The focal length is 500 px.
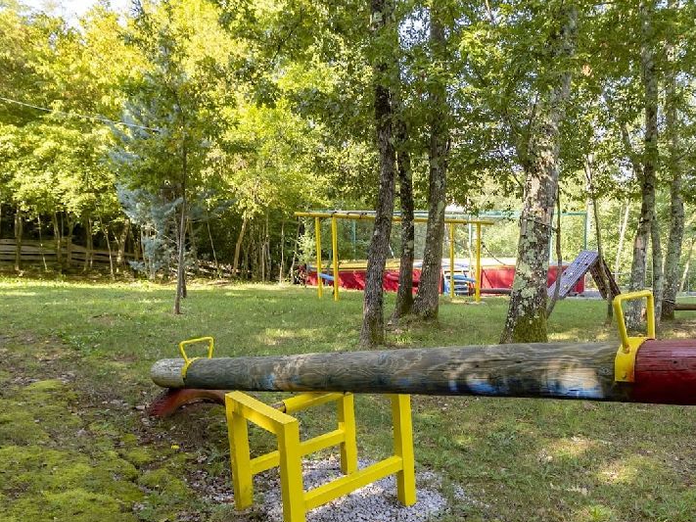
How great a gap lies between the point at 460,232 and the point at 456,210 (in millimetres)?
19186

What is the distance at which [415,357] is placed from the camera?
231 cm

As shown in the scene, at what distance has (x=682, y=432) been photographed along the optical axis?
4.68m

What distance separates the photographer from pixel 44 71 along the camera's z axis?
2259cm

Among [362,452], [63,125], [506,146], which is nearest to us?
[362,452]

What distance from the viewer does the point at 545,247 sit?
7515 mm

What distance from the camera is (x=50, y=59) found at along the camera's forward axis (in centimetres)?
2343

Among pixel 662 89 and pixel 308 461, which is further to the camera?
pixel 662 89

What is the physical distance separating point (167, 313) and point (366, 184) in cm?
539

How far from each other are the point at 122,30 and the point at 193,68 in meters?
10.8

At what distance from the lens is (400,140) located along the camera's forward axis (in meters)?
9.72

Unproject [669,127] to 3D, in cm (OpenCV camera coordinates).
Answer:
(746, -308, 1075)

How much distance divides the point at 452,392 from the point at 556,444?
323 cm

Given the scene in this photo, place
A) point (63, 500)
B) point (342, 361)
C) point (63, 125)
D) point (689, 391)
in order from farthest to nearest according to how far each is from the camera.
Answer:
point (63, 125), point (63, 500), point (342, 361), point (689, 391)

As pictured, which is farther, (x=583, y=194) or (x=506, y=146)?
(x=583, y=194)

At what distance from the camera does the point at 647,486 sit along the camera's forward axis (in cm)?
351

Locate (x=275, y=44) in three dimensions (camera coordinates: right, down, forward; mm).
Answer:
(-1086, -3582, 9046)

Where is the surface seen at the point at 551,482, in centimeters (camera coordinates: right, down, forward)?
(167, 181, 375)

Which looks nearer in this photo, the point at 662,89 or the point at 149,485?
the point at 149,485

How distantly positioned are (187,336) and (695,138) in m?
12.2

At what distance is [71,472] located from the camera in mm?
4235

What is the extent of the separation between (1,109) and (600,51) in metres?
22.5

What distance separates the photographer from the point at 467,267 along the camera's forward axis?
1032 inches
